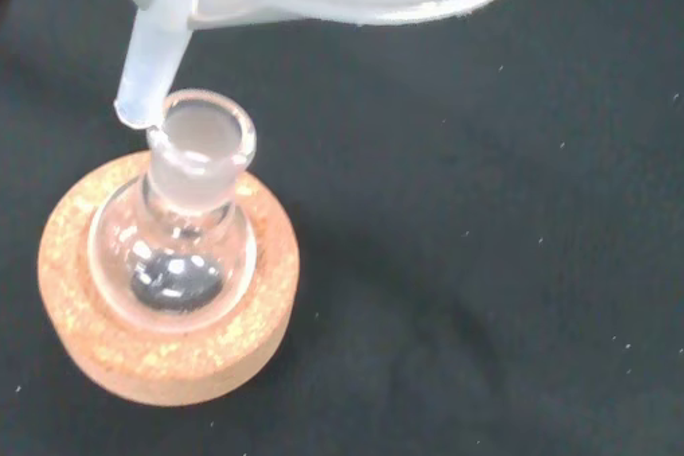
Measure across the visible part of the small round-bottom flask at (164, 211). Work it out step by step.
Real size ≈ 4.2 cm
Endpoints: (98, 211), (241, 211)
Size in the image = 241 - 98 = 143 px
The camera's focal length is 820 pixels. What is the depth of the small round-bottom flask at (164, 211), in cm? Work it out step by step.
Distance = focal length · real size / size in the image = 820 · 4.2 / 143 = 24.1 cm
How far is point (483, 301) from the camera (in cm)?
30.0
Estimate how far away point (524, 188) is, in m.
0.322
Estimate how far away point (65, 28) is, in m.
0.311
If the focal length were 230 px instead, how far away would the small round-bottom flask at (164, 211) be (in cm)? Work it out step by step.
Distance = focal length · real size / size in the image = 230 · 4.2 / 143 = 6.8 cm
